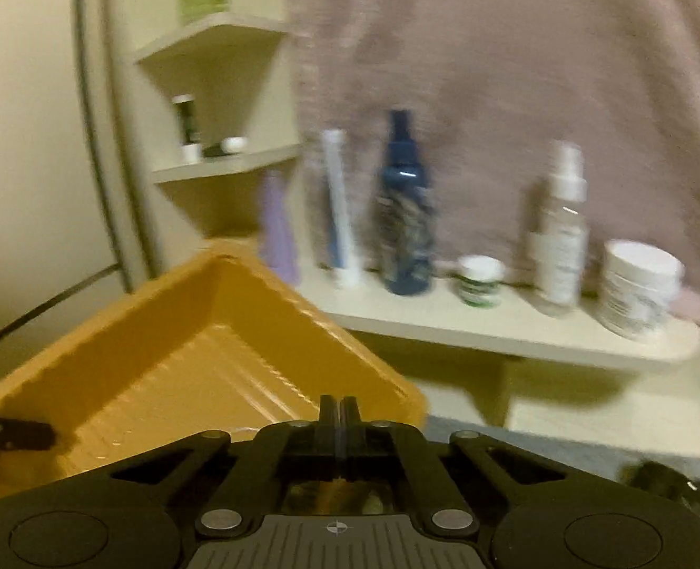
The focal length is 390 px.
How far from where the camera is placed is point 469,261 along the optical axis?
1.012 ft

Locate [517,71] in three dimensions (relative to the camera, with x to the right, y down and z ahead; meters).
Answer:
(0.131, -0.167, 0.255)

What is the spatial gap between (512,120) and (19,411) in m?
0.399

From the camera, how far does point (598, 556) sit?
1.55 inches

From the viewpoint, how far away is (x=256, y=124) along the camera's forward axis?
385 mm

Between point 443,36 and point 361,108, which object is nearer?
point 443,36

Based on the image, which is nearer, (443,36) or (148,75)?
(443,36)

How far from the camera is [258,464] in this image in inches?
2.82

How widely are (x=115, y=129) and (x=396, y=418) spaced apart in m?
0.507

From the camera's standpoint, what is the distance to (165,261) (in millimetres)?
385

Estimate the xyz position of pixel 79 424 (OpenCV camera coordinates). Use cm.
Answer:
(-19.1, 9.6, 21.7)

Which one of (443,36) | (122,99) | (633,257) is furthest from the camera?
(122,99)

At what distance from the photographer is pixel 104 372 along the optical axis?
0.231 metres

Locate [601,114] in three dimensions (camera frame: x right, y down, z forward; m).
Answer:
(0.194, -0.134, 0.238)

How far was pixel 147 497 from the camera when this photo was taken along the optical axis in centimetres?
5.5

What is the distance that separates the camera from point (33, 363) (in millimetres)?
178

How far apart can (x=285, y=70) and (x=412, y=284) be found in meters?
0.242

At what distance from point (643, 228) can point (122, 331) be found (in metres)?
0.406

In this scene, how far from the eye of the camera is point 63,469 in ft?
0.629

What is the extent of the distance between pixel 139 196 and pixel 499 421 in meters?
0.528

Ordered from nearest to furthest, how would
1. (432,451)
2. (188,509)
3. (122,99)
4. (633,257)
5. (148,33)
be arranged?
1. (188,509)
2. (432,451)
3. (633,257)
4. (148,33)
5. (122,99)

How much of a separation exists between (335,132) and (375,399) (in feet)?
0.713
